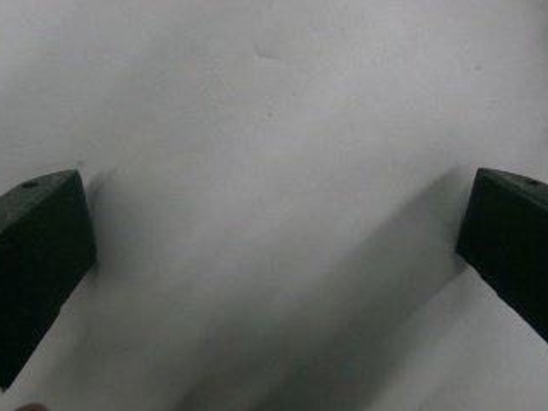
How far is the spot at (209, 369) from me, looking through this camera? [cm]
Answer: 9.8cm
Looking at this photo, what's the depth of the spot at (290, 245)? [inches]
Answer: 3.8in
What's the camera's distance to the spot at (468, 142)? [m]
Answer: 0.095m
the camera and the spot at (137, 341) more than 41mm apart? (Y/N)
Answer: Y
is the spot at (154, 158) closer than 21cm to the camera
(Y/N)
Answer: Y
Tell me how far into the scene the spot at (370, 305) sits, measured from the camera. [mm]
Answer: 99mm
